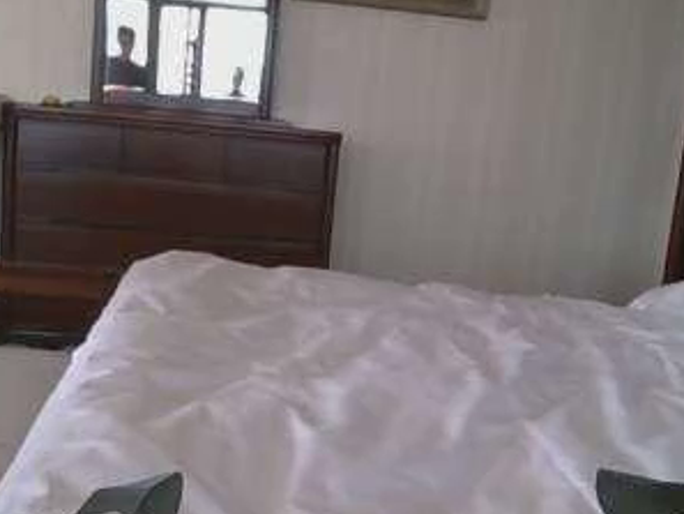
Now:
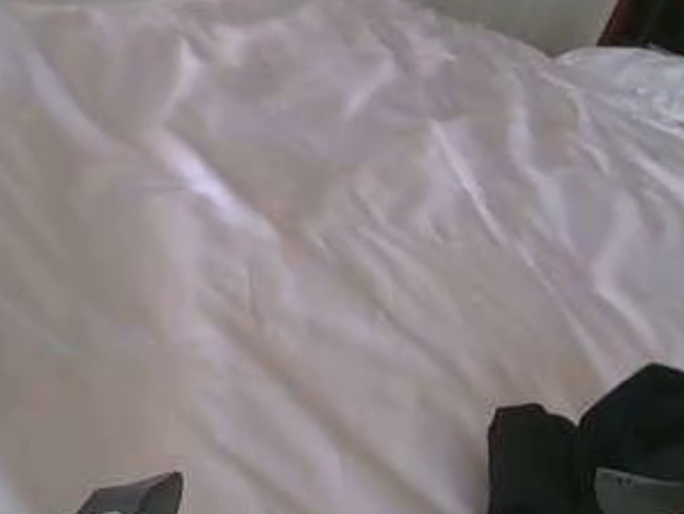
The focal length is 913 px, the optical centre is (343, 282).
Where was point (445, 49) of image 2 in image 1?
[523, 338]
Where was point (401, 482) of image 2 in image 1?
out of view
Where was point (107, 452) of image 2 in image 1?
out of view
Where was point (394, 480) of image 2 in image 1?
out of view
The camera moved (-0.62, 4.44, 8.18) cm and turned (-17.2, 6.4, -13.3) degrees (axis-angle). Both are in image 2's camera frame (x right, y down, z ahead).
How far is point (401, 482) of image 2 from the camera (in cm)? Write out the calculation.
In image 1: out of view, so can't triangulate
Estimated depth ≈ 38.7 cm
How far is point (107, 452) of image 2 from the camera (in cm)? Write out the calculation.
In image 1: out of view, so can't triangulate
Estimated depth ≈ 32.7 cm
